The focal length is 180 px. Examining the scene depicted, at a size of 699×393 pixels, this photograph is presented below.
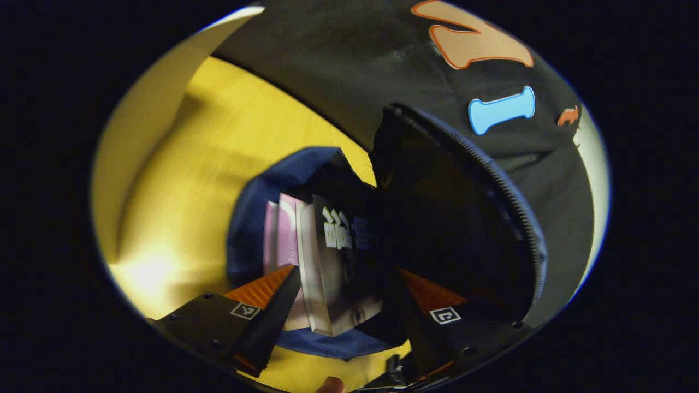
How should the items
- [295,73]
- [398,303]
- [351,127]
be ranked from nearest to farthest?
[398,303], [295,73], [351,127]

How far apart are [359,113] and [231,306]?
1.347ft

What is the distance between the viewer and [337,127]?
390 mm

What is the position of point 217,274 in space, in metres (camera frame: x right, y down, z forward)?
(-0.133, 0.085, 0.123)

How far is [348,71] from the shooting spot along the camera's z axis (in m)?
0.24

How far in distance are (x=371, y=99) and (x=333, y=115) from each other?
96mm

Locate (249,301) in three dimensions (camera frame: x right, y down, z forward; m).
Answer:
(-0.060, 0.069, 0.076)

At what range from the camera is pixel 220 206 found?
15.1cm

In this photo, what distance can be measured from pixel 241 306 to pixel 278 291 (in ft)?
0.11

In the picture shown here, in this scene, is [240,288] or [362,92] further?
[362,92]

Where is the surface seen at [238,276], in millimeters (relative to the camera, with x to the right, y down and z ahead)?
(-105, 82, 127)

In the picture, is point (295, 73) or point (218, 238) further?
point (295, 73)

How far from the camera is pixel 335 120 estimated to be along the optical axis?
14.52 inches

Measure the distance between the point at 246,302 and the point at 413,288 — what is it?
0.11m

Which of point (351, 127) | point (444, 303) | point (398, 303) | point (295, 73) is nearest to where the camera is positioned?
point (444, 303)

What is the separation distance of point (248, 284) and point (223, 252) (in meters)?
0.07

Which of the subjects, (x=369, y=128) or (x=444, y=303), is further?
(x=369, y=128)

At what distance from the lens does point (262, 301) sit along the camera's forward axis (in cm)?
8.0

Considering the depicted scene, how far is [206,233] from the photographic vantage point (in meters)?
0.13

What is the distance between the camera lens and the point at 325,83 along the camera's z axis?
264 mm

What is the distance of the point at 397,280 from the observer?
0.12 metres

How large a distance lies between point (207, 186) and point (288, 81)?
0.889ft

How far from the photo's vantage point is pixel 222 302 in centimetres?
6.1
